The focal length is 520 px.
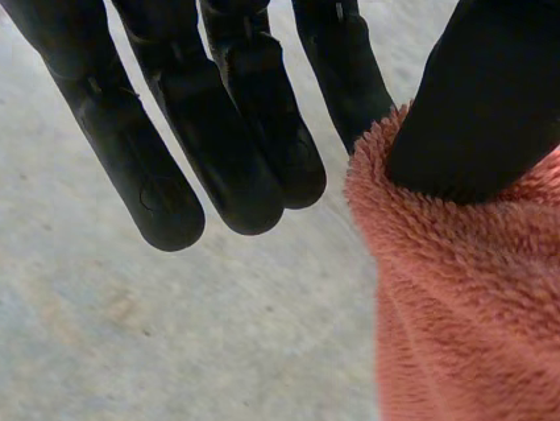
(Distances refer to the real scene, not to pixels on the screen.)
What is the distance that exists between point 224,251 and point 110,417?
0.191 meters

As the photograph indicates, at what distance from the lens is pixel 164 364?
49.5 cm

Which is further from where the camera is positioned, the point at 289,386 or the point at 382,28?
the point at 382,28

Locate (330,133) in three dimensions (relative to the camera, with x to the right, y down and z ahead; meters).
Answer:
(0.059, -0.089, 0.609)

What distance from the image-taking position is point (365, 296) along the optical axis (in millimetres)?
542

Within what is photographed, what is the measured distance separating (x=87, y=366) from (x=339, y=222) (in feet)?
0.956

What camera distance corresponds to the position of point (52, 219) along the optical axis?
0.532 meters

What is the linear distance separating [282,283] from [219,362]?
0.334 ft

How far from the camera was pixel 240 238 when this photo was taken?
54.9cm

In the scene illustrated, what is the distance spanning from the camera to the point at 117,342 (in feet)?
1.633

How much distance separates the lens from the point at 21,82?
584 mm

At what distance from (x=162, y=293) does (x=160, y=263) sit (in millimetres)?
31

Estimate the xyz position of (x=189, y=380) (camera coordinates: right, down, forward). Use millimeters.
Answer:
(-87, 164, 493)

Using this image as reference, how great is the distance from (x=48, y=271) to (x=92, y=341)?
0.273 ft

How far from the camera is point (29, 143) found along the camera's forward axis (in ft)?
1.835

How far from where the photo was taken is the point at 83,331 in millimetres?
497

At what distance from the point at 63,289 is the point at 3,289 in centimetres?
5.5

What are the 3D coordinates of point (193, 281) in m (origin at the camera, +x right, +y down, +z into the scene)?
(-0.088, 0.073, 0.527)

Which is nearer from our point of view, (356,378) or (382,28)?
(356,378)

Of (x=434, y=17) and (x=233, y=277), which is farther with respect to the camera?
(x=434, y=17)

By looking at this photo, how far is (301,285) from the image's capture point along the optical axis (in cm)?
53.8
